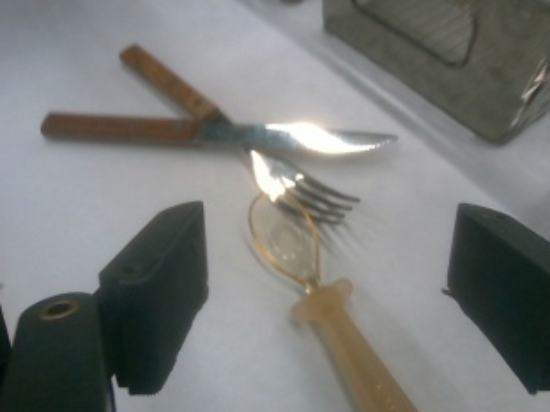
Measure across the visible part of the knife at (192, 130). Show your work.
Physical size ≈ 19.9 cm
Edge pixels: (45, 121), (389, 143)
Apparent size = √((389 − 45)² + (143 − 121)²) = 345 px
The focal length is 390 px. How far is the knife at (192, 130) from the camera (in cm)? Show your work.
Distance from the camera = focal length × physical size ÷ apparent size = 390 × 19.9 ÷ 345 = 22.5 cm
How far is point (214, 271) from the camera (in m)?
0.177
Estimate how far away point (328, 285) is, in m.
0.163
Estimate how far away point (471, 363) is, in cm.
14.9
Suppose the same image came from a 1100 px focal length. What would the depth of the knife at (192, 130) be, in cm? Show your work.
Distance from the camera = focal length × physical size ÷ apparent size = 1100 × 19.9 ÷ 345 = 63.4 cm
